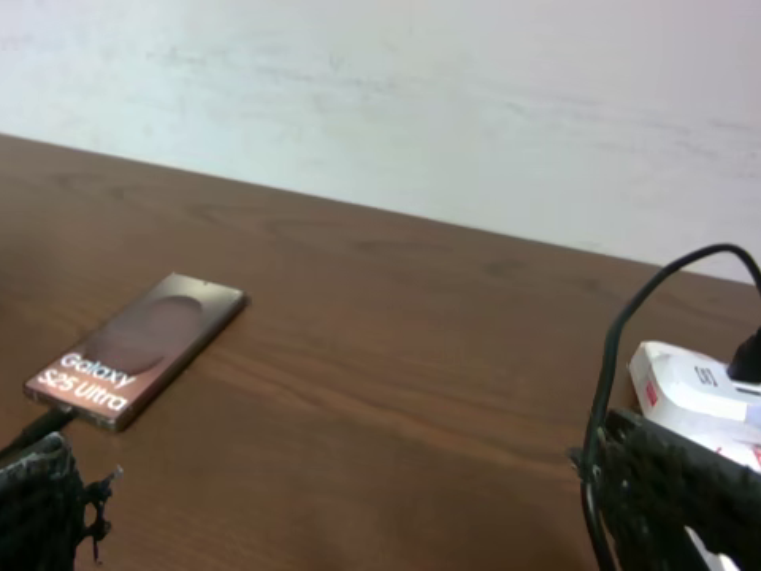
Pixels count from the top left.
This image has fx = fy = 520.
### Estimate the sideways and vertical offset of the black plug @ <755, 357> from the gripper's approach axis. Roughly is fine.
right 24 centimetres; down 9 centimetres

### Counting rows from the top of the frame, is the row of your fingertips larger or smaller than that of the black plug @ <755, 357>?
larger

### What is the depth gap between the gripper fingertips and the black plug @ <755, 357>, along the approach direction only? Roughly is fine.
about 18 centimetres

